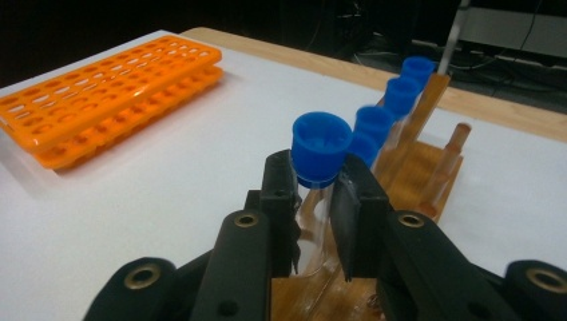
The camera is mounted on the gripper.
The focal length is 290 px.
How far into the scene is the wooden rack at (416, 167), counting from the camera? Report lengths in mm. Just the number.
254
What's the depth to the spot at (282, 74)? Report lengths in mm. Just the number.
430
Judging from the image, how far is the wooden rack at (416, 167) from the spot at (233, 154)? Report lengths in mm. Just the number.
176
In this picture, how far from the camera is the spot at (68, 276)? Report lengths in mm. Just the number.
213
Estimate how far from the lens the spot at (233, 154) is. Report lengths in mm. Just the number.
304
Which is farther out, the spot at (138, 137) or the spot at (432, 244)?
spot at (138, 137)
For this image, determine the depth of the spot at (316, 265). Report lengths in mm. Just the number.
103
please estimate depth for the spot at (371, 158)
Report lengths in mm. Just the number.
98
